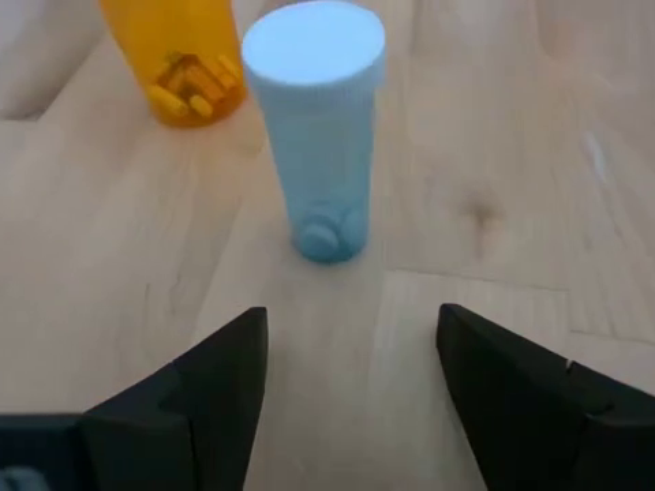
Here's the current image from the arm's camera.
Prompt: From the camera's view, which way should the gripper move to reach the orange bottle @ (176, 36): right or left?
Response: Left

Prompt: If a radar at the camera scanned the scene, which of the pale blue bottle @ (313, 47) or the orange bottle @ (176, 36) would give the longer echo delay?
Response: The orange bottle

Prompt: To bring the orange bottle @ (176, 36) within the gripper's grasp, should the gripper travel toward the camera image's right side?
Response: No

